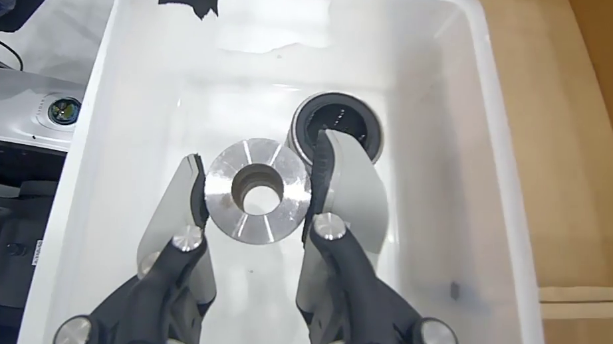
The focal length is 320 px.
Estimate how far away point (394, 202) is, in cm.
23.0
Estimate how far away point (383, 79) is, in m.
0.247
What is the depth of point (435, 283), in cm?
18.1
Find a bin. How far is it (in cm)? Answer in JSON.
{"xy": [479, 38], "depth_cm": 16.4}
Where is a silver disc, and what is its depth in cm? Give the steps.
Pixel: (280, 213)
Edges: (257, 138), (257, 244)
Apparent size = 244 - 138 = 106 px
Physical size ≈ 3.8 cm
Distance = focal length · physical size / apparent size = 320 · 3.8 / 106 = 11.5 cm
